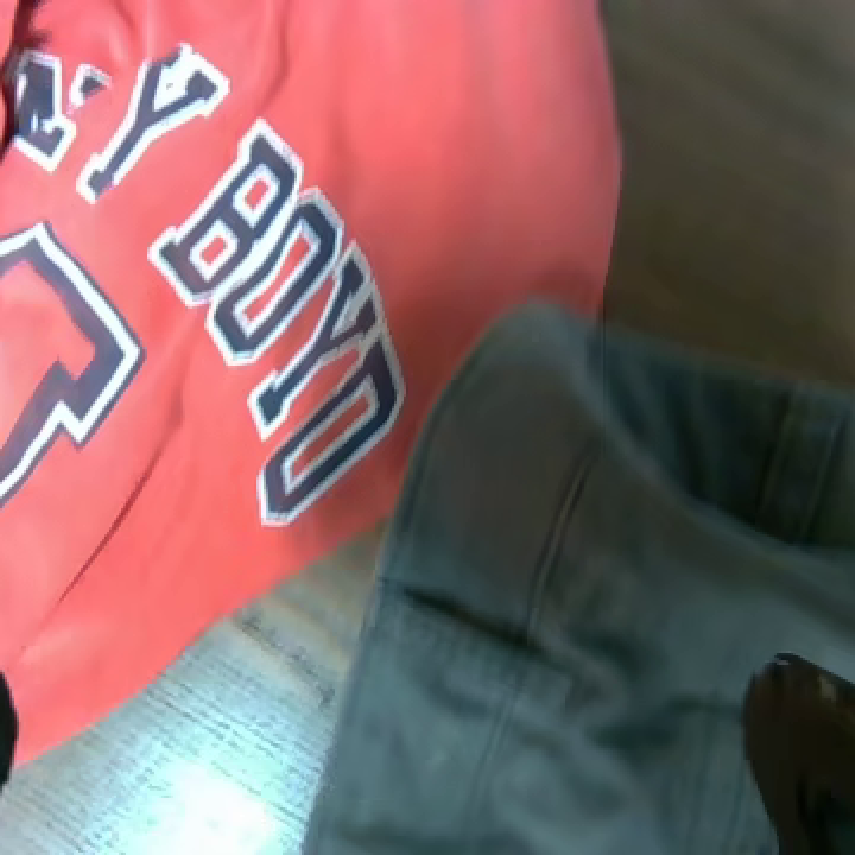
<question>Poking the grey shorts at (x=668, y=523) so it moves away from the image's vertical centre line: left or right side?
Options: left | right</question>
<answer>left</answer>
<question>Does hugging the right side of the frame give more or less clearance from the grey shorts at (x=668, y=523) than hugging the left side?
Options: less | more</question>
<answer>less</answer>
